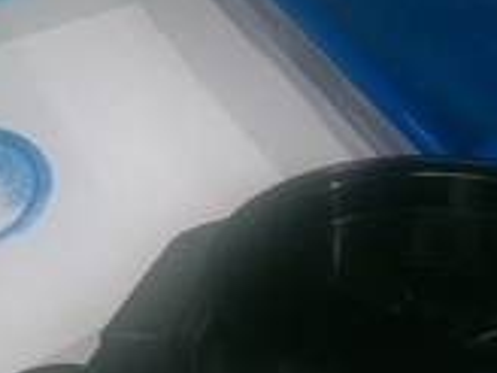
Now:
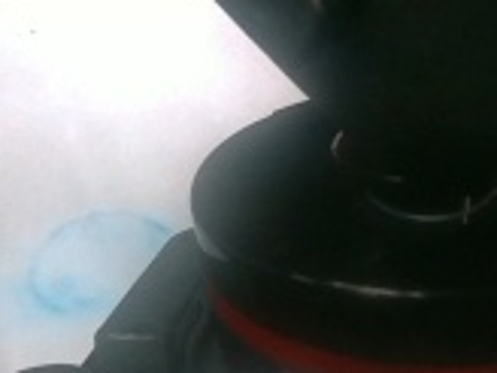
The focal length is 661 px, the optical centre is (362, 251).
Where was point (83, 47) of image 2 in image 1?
out of view
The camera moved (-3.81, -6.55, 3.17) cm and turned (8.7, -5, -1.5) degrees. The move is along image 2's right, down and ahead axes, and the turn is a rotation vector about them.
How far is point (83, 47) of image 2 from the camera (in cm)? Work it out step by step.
In image 1: out of view, so can't triangulate
Depth by eye ~ 28.8 cm
